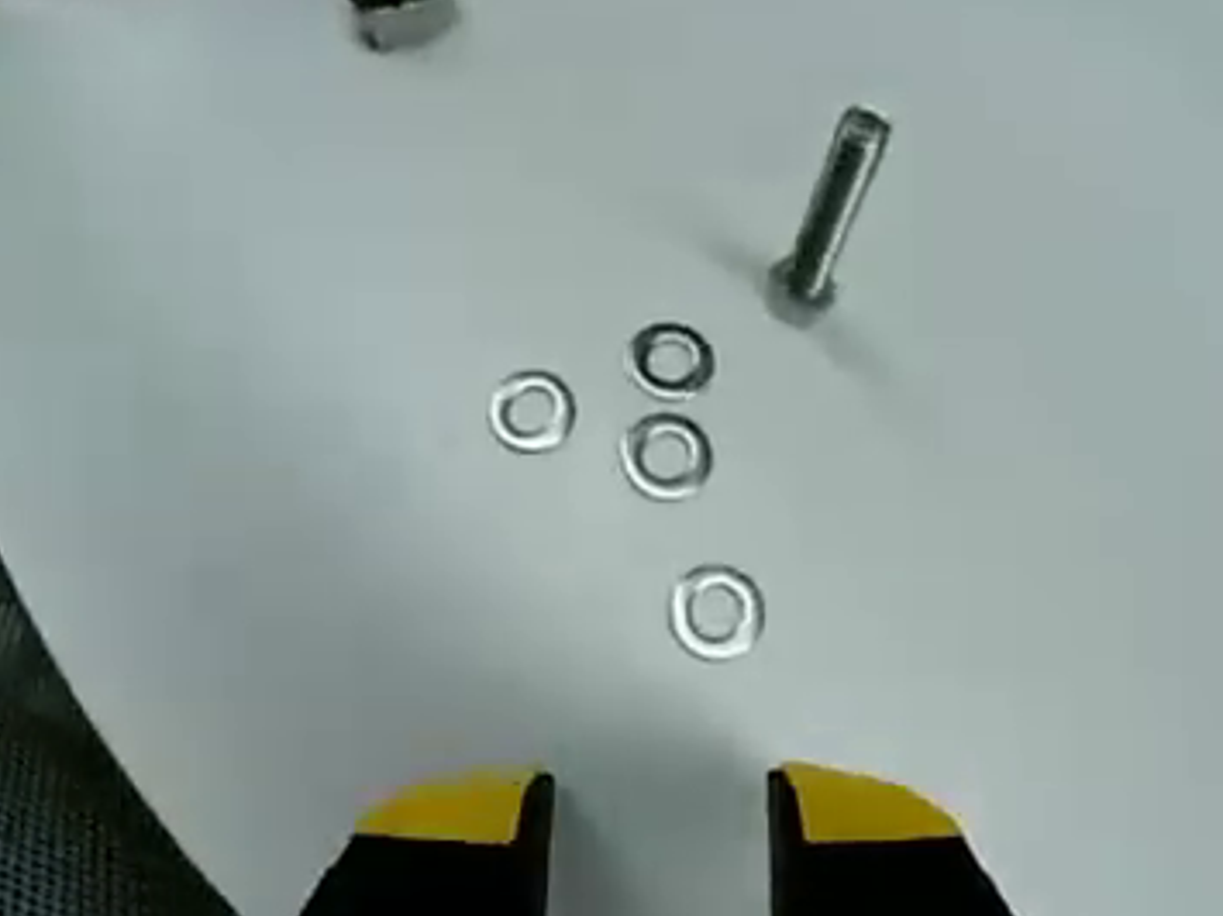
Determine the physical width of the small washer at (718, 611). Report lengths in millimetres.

Roughly 19 millimeters

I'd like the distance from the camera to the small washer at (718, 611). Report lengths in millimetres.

Roughly 147 millimeters

